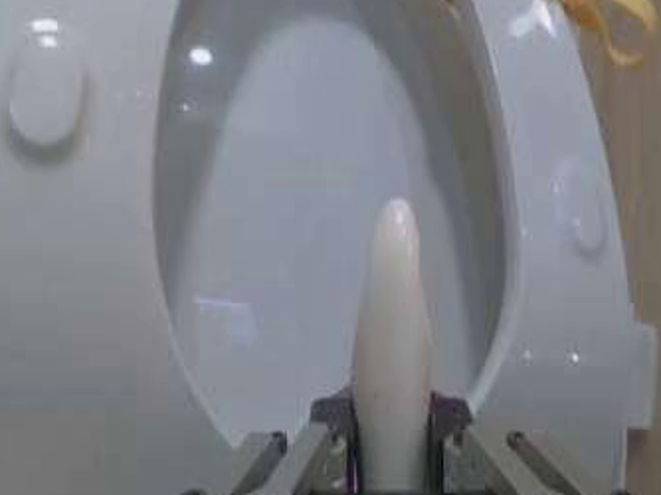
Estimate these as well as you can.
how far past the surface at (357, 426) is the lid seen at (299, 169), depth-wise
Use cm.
about 24.3 cm
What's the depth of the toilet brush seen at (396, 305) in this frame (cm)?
about 17.8 cm
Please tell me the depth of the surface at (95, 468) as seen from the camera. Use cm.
about 28.3 cm
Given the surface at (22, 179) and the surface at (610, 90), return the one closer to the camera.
the surface at (22, 179)
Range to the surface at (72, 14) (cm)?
about 30.5 cm
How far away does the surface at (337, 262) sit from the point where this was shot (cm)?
about 41.3 cm
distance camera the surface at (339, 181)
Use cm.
about 42.4 cm
